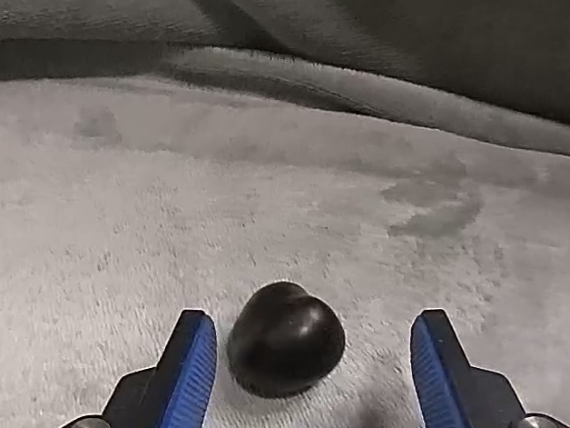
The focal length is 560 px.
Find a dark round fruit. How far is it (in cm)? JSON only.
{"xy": [287, 341], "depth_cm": 12.2}
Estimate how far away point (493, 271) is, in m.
0.17
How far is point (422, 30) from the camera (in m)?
0.19
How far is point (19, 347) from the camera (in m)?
0.12
